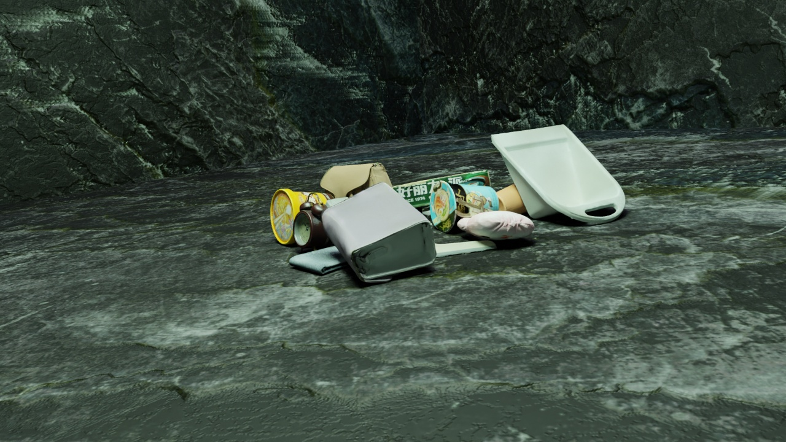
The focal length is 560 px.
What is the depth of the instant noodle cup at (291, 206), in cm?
122.5
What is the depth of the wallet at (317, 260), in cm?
103.6
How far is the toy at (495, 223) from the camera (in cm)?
106.6
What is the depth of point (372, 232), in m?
0.923
